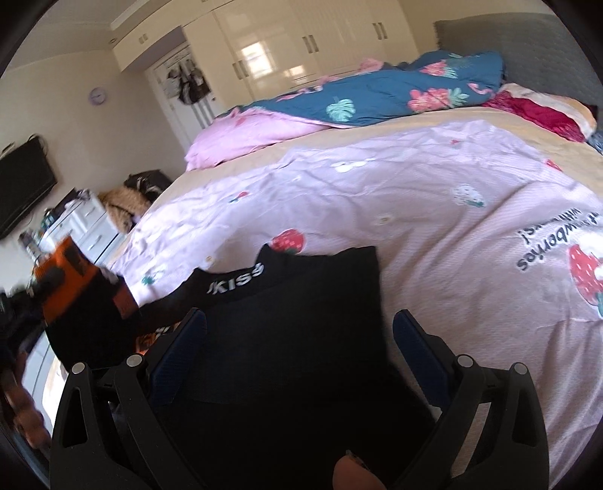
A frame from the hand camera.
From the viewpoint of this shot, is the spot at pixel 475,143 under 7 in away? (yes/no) no
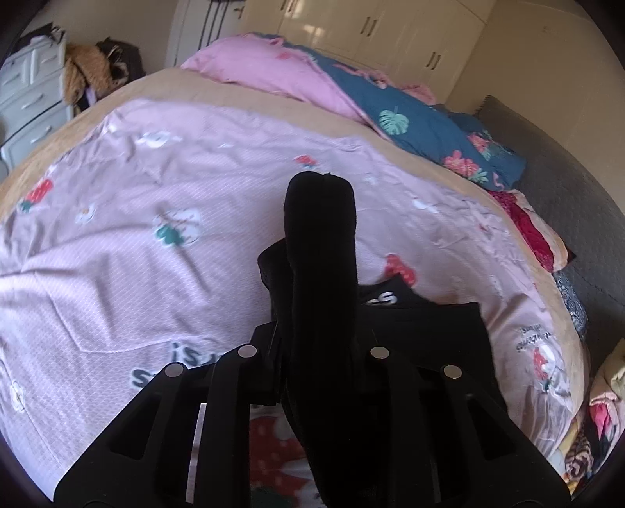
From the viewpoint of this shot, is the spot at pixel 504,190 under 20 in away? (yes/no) no
